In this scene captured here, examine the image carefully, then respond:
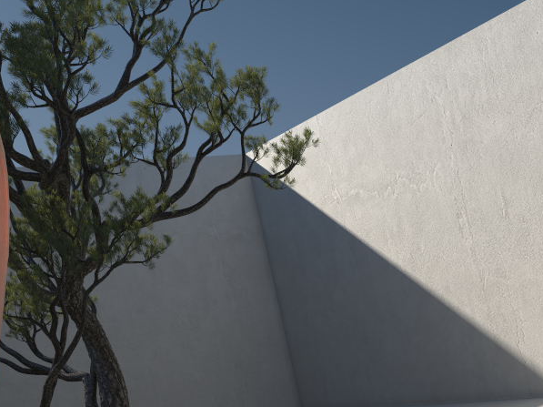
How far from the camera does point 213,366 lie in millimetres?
7786

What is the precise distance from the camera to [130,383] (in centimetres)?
730

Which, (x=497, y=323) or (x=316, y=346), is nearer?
(x=497, y=323)

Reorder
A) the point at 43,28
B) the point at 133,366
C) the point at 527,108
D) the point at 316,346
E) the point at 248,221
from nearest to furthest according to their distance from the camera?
the point at 43,28
the point at 527,108
the point at 133,366
the point at 316,346
the point at 248,221

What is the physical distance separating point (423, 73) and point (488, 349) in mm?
2227

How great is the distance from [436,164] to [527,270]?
1181 mm

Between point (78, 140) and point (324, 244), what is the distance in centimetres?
410

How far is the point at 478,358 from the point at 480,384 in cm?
22

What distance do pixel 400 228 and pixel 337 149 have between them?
1029 mm

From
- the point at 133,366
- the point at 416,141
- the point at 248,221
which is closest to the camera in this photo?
the point at 416,141

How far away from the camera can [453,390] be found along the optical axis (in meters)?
6.43

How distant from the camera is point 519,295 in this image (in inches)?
229

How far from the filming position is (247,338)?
8.08 meters

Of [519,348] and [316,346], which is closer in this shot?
[519,348]

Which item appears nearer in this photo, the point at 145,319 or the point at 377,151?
the point at 377,151

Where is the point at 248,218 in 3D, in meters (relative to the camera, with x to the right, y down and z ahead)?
(-0.23, 0.15, 8.43)

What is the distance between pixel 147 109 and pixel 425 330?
12.5 ft

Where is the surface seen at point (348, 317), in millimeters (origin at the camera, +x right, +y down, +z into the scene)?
(720, 1058, 7457)

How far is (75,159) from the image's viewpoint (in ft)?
15.7

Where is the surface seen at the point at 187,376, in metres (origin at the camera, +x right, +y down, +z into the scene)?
(-0.80, 1.64, 7.62)

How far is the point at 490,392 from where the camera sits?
6107 millimetres

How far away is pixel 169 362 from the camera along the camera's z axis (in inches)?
297

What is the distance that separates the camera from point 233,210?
8358 mm
